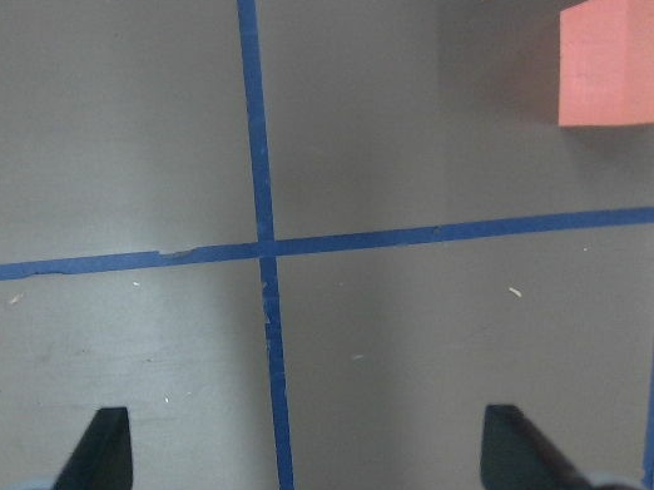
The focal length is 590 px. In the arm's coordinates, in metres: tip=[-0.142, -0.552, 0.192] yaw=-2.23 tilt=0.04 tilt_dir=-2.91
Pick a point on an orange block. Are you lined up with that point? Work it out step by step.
Orange block: pixel (608, 30)
Where the gripper would land: (280, 269)
Gap right in the picture ≈ 0.158 m
Gap up in the picture ≈ 0.124 m
Picture right, in the arm's axes = (cos(yaw), sin(yaw)) = (cos(-2.23), sin(-2.23)) = (-0.612, -0.790)
Picture up, in the arm's axes = (-sin(yaw), cos(yaw)) = (0.790, -0.612)
Move = gap right * picture right + gap up * picture up = 0.158 * (-0.612, -0.790) + 0.124 * (0.790, -0.612) = (0.001, -0.201) m
New position = tip + move = (-0.142, -0.552) + (0.001, -0.201) = (-0.141, -0.753) m
Distance to move = sqrt(0.001^2 + (-0.201)^2) = 0.201 m
Lined up (within 0.02 m)? 0.201 >= 0.02, so no
